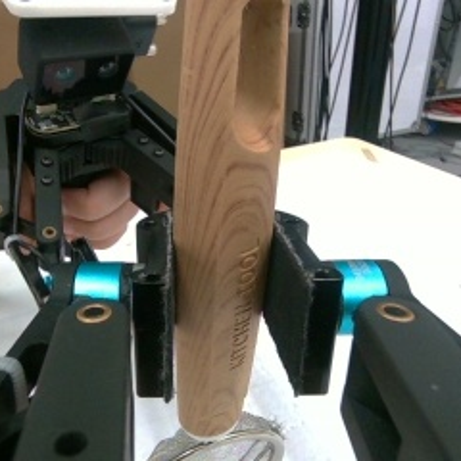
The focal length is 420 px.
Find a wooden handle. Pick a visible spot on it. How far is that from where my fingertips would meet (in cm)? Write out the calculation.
Where the fingertips would meet: at (207, 254), depth: about 11.2 cm
Wooden handle: at (235, 29), depth: about 7.3 cm
Forward = object depth - fingertip depth = 7.3 - 11.2 = -3.9 cm
Right of the fingertips: about 0.2 cm
Down from the fingertips: about -4.1 cm
Straight-line distance = sqrt(forward^2 + right^2 + down^2) = sqrt((-3.9)^2 + 0.2^2 + (-4.1)^2) = 5.7 cm
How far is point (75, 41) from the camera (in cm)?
17.7
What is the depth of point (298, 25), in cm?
193.9
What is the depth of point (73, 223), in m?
0.231
